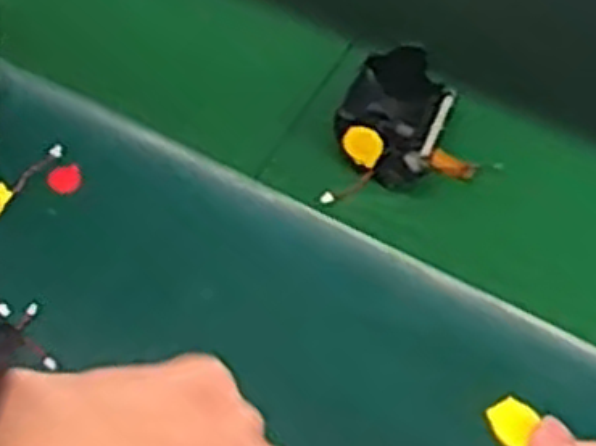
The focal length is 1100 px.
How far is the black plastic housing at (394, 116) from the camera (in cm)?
59.4
